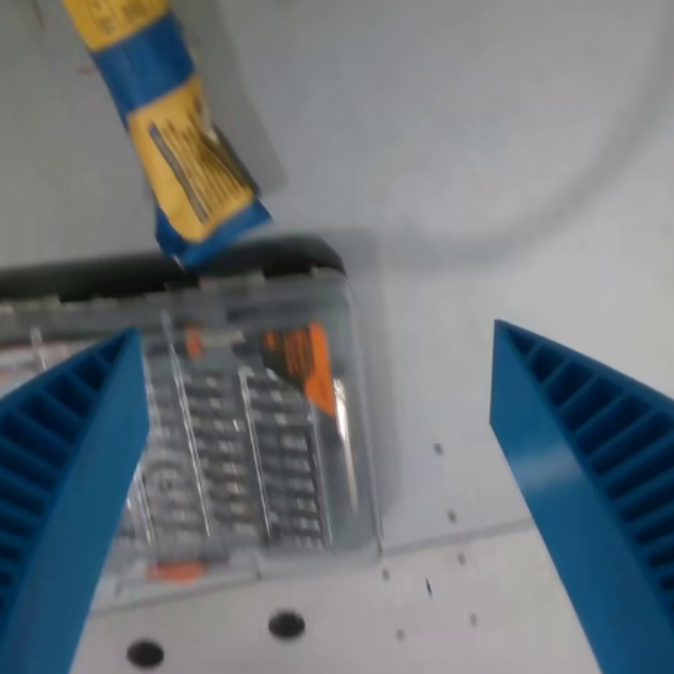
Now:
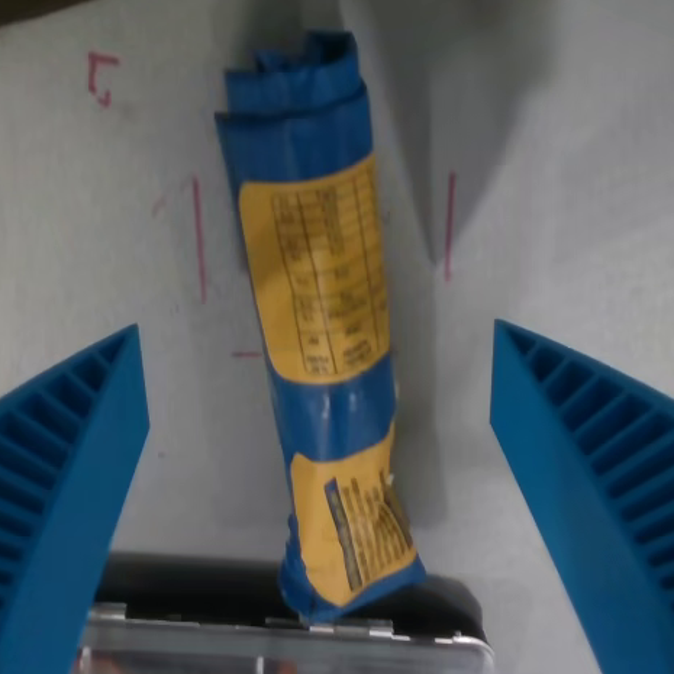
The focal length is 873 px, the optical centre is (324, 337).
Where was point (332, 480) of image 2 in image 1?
[151, 124]
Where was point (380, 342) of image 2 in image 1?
[153, 2]
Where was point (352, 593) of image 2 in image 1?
[205, 227]
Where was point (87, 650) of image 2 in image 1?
[37, 333]
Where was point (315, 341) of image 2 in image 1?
[98, 5]
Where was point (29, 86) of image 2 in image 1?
out of view
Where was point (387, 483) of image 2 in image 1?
[202, 127]
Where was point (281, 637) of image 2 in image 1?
[179, 295]
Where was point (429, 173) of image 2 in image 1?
out of view
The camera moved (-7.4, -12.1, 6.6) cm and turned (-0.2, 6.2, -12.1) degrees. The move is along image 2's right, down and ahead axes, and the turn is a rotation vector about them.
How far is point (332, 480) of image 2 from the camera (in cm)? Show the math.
In image 1: (151, 124)
Lens distortion: small
With the camera's turn undone = (151, 124) rotated by (0.2, -6.2, 12.1) degrees = (102, 73)
Disparity in y = 73 − 480 = -407 px
Pixels from centre = 73 − 337 = -264 px
Depth = (focal length × move down − pixels from centre × move ahead) ÷ disparity = (873 × (-12.1) − (-264) × 6.6) ÷ (-407) = (-10563.3 − (-1742.4)) ÷ (-407) = -8820.9 ÷ (-407) = 21.7 cm
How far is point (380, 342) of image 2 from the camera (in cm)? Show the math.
In image 1: (153, 2)
Lens distortion: small
With the camera's turn undone = (153, 2) rotated by (0.2, -6.2, 12.1) degrees = (130, -48)
Disparity in y = -48 − 342 = -390 px
Pixels from centre = -48 − 337 = -385 px
Depth = (focal length × move down − pixels from centre × move ahead) ÷ disparity = (873 × (-12.1) − (-385) × 6.6) ÷ (-390) = (-10563.3 − (-2541)) ÷ (-390) = -8022.3 ÷ (-390) = 20.6 cm
